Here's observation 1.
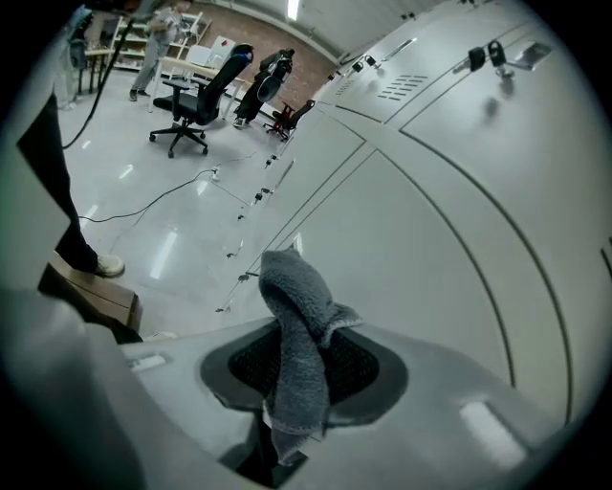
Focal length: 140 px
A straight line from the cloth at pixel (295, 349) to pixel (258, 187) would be 1612 millimeters long.
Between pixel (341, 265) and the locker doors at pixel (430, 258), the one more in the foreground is the locker doors at pixel (430, 258).
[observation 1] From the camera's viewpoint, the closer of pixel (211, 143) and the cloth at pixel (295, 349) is the cloth at pixel (295, 349).
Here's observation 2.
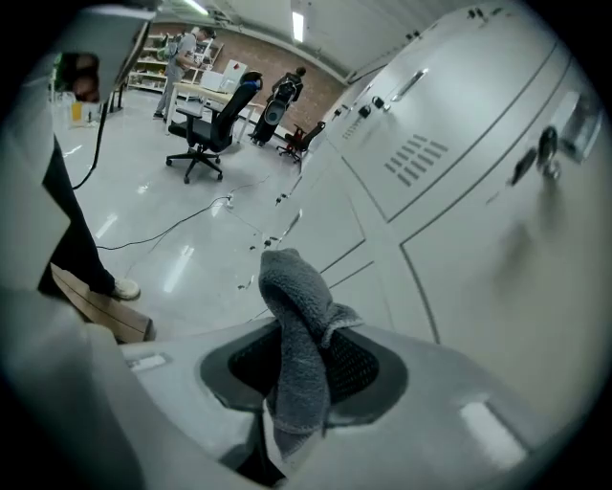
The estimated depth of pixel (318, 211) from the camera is 295 millimeters.
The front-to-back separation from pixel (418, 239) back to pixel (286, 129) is 3323 millimeters.
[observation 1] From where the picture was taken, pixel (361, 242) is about 104 millimeters away.
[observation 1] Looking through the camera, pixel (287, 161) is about 435 millimeters away.
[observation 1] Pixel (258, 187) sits 1446 millimeters from the camera.
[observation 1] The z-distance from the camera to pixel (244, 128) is 2048 millimeters.
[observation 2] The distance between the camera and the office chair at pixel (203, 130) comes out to 931 millimeters.
